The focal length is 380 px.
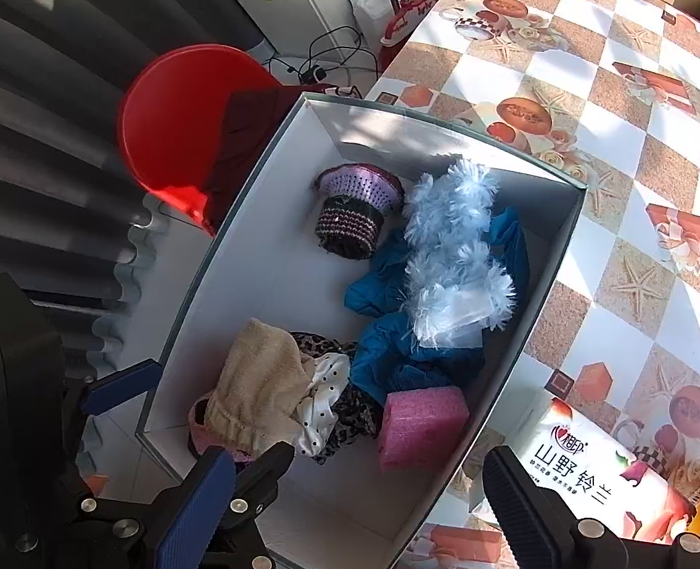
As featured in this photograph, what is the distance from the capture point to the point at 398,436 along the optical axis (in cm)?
20.9

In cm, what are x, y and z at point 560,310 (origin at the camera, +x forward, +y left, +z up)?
(26.3, -16.2, -1.5)

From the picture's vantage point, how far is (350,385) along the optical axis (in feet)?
0.82

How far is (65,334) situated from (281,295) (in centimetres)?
101.3

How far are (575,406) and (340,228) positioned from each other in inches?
8.78

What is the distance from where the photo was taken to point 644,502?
159 mm

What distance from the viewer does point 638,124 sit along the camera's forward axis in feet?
0.88

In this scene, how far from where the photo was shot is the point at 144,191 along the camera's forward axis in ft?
3.39

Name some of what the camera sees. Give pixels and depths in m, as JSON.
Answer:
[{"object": "pink foam block", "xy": [422, 420], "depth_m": 0.203}, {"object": "white box", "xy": [230, 272], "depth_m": 0.273}, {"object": "tan knit hat", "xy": [255, 389], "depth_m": 0.205}, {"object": "purple knit hat", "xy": [354, 204], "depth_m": 0.276}, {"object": "tissue pack", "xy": [588, 476], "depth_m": 0.177}, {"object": "checked tablecloth", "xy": [662, 173], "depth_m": 0.252}]

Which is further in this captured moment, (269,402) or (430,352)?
(430,352)

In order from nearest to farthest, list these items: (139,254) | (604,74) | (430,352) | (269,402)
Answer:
(269,402) → (430,352) → (604,74) → (139,254)

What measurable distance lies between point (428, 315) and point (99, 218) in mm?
1069

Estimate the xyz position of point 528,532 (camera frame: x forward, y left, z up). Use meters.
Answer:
(0.068, -0.042, -0.057)

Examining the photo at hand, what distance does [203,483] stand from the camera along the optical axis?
0.09 metres

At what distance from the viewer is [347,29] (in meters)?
0.97

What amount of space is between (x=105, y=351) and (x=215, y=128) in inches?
34.02

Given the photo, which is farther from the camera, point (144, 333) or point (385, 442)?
point (144, 333)

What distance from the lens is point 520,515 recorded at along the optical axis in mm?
74
